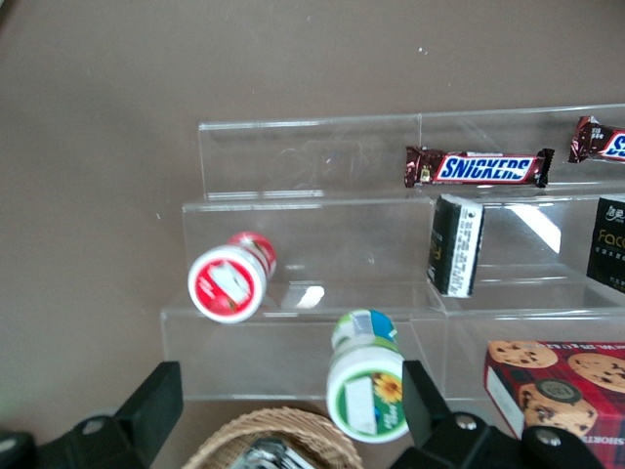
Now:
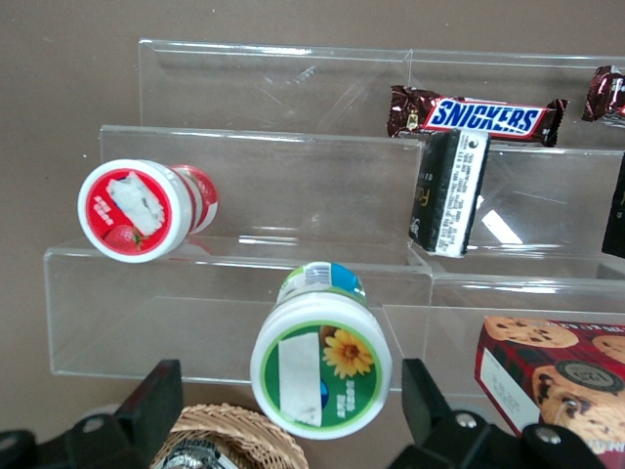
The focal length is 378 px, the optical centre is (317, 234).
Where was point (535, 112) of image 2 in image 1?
[527, 161]
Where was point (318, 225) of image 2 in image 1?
[355, 269]
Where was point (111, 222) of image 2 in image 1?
[213, 296]
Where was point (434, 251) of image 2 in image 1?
[446, 294]
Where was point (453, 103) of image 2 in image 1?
[458, 159]
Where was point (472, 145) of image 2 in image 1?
[470, 215]
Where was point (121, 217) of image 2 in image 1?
[220, 292]
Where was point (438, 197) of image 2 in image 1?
[448, 255]
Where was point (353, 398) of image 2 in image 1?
[395, 416]
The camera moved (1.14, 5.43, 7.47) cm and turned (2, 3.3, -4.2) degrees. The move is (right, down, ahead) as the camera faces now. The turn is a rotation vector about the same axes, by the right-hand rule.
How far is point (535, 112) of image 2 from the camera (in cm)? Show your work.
Same point in image 1: (527, 161)
Lens distortion: small
Without the rotation = (527, 161) rotated by (-2, -3.3, 4.2) degrees = (502, 191)
Parallax in y = 191 - 112 = 79 px
Pixels from centre = 191 - 234 = -43 px
Depth = (focal length * move down - pixels from centre * move ahead) / parallax = (378 * 5.43 - (-43) * 7.47) / 79 = (2052.54 - (-321.21)) / 79 = 2373.75 / 79 = 30.0 cm
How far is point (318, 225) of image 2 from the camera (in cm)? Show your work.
Same point in image 1: (355, 269)
Lens distortion: small
Without the rotation = (355, 269) rotated by (-2, -3.3, 4.2) degrees = (330, 284)
Parallax in y = 284 - 225 = 59 px
Pixels from centre = 284 - 234 = 50 px
Depth = (focal length * move down - pixels from centre * move ahead) / parallax = (378 * 5.43 - 50 * 7.47) / 59 = (2052.54 - 373.5) / 59 = 1679.04 / 59 = 28.5 cm
